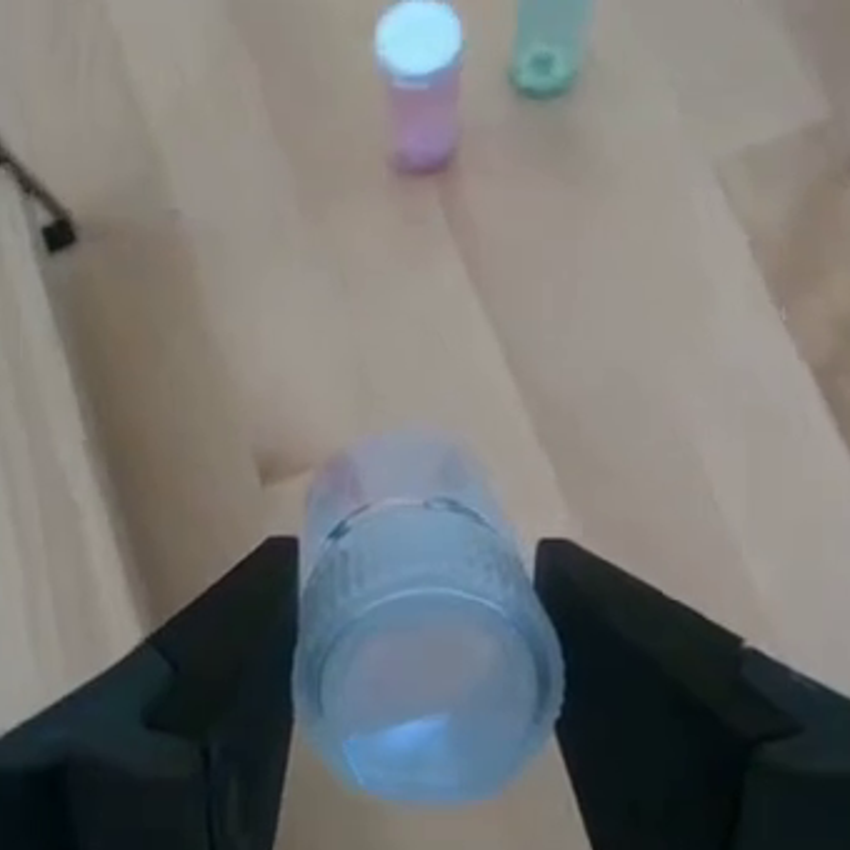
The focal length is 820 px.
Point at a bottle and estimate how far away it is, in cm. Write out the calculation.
Position in the image: (428, 663)
Edges: (301, 618), (546, 618)
Span in the image = 546 - 301 = 245 px
Physical span: about 2.7 cm
Distance = focal length * physical span / span in the image = 820 * 2.7 / 245 = 9.0 cm
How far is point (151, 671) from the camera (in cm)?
7.2
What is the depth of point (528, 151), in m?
0.301
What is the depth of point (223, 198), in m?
0.312
